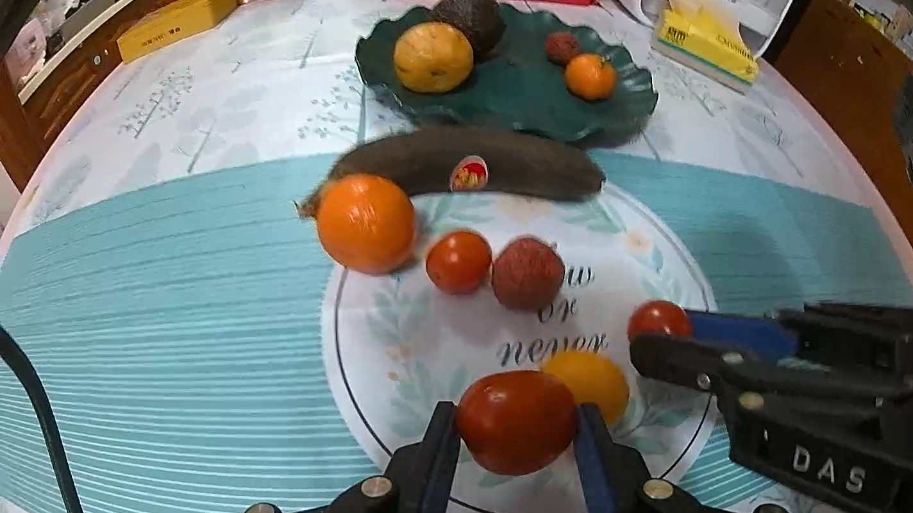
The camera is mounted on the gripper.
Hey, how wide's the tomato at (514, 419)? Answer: ~3.5 cm
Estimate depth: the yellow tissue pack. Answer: ~34.4 cm
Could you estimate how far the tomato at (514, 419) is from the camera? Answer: ~10.7 cm
